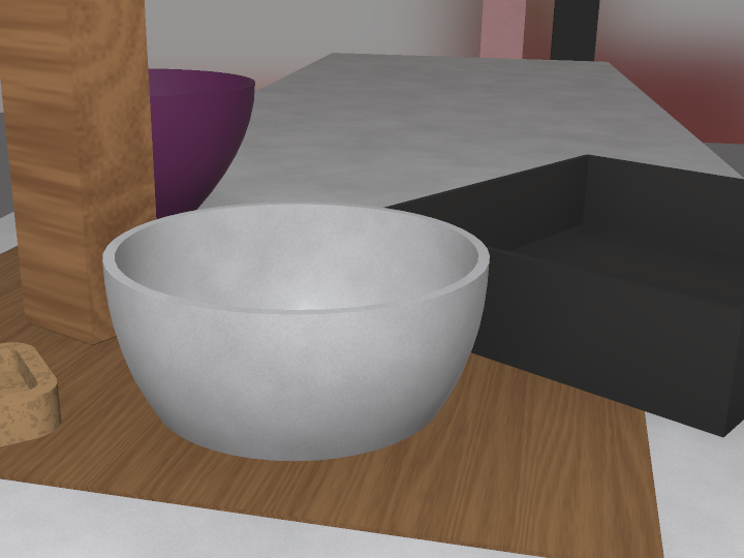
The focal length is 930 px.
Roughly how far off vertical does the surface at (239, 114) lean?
13°
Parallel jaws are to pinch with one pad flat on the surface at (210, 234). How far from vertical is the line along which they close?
86°
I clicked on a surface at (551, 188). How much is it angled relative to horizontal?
90°
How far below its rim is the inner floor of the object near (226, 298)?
5.3 centimeters
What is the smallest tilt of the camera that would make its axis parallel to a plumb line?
71°
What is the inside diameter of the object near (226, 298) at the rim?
12.9 centimeters
